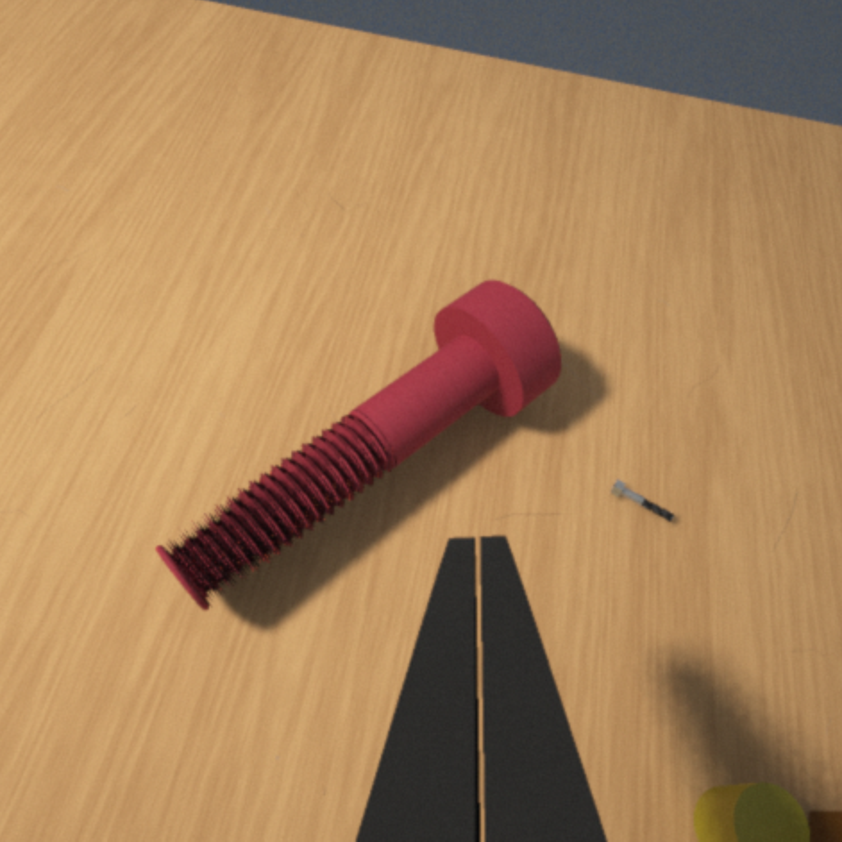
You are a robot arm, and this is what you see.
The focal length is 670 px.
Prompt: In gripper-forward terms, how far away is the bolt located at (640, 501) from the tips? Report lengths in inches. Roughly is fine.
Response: 3in

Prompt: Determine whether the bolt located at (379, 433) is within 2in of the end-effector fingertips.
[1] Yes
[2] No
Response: [2]

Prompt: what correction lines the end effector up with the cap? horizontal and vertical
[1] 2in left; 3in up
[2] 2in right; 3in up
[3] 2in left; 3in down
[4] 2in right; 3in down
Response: [4]

